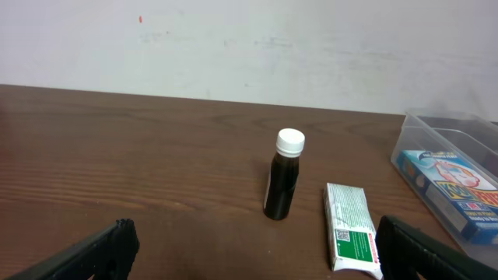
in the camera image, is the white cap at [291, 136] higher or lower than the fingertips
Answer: higher
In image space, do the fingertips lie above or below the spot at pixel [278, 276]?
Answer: above
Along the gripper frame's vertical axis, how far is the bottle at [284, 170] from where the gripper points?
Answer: down 81 millimetres
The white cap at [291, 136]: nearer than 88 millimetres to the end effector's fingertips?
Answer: no
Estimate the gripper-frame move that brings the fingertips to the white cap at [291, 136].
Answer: right 43 millimetres, down 43 millimetres and forward 175 millimetres
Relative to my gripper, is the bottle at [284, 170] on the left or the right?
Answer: right
